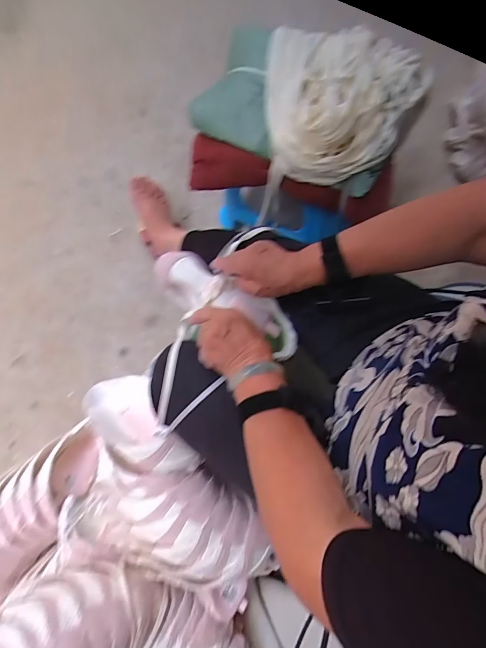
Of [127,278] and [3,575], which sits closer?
[3,575]

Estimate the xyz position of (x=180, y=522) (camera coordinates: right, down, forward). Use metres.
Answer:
(-0.090, 0.287, 0.523)

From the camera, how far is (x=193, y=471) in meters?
0.567

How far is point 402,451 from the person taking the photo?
256 mm

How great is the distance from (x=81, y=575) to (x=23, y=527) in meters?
0.176

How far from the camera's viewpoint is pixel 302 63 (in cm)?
61.5

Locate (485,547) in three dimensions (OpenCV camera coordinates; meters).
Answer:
(0.119, 0.109, 0.177)

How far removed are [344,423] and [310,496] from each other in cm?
10.8

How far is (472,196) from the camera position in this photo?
0.340m

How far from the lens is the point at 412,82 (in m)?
0.585

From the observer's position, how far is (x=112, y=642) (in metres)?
0.493

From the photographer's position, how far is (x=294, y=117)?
54.4 centimetres

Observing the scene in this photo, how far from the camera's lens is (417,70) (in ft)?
1.952

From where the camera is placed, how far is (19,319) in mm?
887

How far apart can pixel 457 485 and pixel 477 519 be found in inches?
0.91

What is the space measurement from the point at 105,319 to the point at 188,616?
63.7 cm

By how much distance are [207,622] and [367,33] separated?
100.3 cm

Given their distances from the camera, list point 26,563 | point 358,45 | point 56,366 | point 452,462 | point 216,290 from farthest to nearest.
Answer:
1. point 56,366
2. point 26,563
3. point 358,45
4. point 216,290
5. point 452,462

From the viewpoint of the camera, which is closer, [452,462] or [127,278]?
[452,462]

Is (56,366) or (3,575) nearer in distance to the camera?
(3,575)

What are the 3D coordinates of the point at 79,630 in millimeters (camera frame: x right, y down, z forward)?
(-217, 407, 481)

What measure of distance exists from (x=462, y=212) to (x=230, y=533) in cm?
50.9

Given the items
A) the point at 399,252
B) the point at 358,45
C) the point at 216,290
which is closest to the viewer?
the point at 399,252
